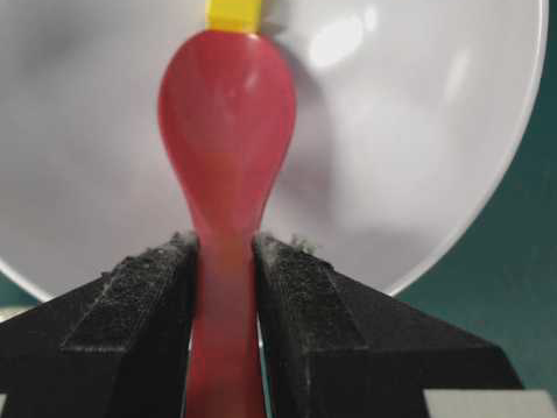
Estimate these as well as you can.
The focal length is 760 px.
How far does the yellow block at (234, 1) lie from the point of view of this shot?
20.9 cm
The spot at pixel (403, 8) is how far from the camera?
20.9 cm
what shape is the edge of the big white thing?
rounded, like a curve
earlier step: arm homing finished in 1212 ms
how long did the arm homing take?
1212 ms
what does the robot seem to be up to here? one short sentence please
it seems to be using a red spoon in a white bowl, maybe to scoop or push the yellow block.
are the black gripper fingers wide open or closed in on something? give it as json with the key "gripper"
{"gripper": "closed in on something"}
